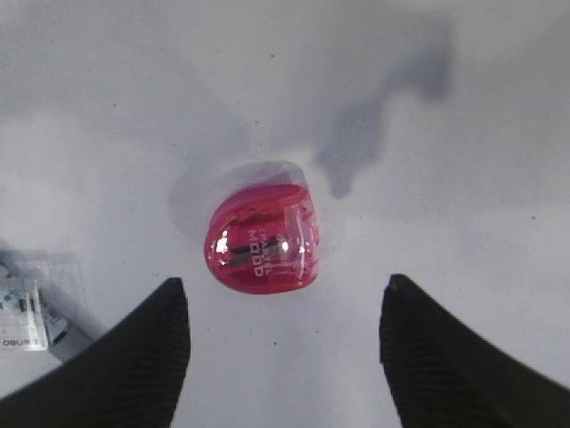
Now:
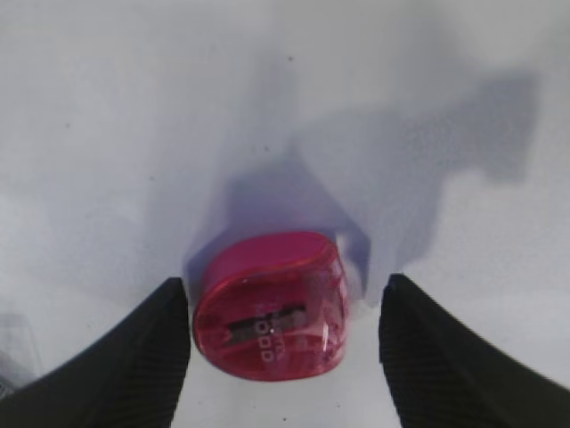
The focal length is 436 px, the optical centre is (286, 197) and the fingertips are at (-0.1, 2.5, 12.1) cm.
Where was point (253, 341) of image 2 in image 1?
[248, 262]
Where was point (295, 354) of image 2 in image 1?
[280, 271]
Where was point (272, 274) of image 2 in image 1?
[261, 208]
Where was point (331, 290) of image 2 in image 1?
[306, 221]
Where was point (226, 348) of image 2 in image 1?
[229, 268]
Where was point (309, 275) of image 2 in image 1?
[288, 209]
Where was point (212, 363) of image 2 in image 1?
[219, 280]
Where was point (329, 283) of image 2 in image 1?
[304, 216]
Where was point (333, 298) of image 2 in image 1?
[307, 227]
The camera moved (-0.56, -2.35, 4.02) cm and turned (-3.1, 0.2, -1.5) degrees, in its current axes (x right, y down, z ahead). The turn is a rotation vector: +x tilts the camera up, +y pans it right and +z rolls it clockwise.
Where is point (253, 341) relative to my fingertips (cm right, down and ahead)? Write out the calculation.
In image 1: (248, 262)
Lens distortion: small
With the camera's turn undone = (248, 262) rotated by (3.1, -0.2, 1.5) degrees = (245, 237)
Disparity in y = 237 - 341 = -104 px
Pixels from centre = 237 - 197 = 40 px
Depth = (focal length * move down - pixels from centre * move ahead) / disparity = (436 * (-2.35) - 40 * 4.02) / (-104) = (-1024.6 - 160.8) / (-104) = -1185.4 / (-104) = 11.4 cm
Right of the camera = (x - centre x) * depth / focal length = (253 - 286) * 11.4 / 436 = -0.9 cm
Down from the camera = (y - centre y) * depth / focal length = (341 - 197) * 11.4 / 436 = 3.8 cm
From the fingertips = (right, down, depth) - fingertips = (-0.9, 3.8, 11.4) - (-0.1, 2.5, 12.1) = (-0.8, 1.3, -0.7) cm
Between the fingers? yes
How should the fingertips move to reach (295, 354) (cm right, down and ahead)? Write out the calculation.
In image 1: (280, 271)
Lens distortion: small
With the camera's turn undone = (280, 271) rotated by (3.1, -0.2, 1.5) degrees = (277, 247)
Disparity in y = 247 - 354 = -107 px
Pixels from centre = 247 - 197 = 50 px
Depth = (focal length * move down - pixels from centre * move ahead) / disparity = (436 * (-2.35) - 50 * 4.02) / (-107) = (-1024.6 - 201) / (-107) = -1225.6 / (-107) = 11.5 cm
Right of the camera = (x - centre x) * depth / focal length = (295 - 286) * 11.5 / 436 = 0.2 cm
Down from the camera = (y - centre y) * depth / focal length = (354 - 197) * 11.5 / 436 = 4.1 cm
From the fingertips = (right, down, depth) - fingertips = (0.2, 4.1, 11.5) - (-0.1, 2.5, 12.1) = (0.3, 1.6, -0.6) cm
Between the fingers? maybe
